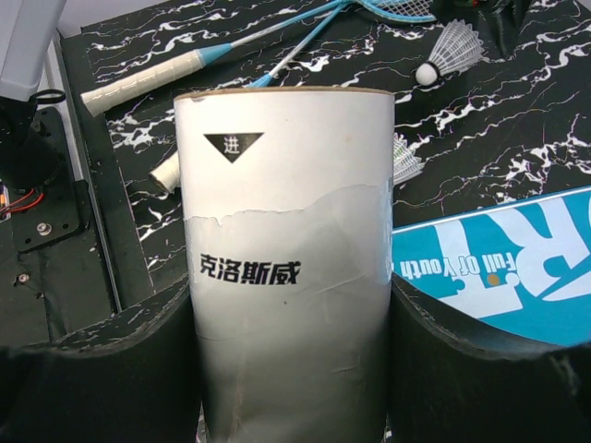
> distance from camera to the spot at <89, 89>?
50.6 cm
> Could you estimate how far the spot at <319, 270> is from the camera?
8.0 cm
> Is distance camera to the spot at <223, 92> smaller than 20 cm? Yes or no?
yes
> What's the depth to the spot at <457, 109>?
45.5 cm
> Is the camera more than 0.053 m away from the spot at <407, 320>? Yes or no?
yes
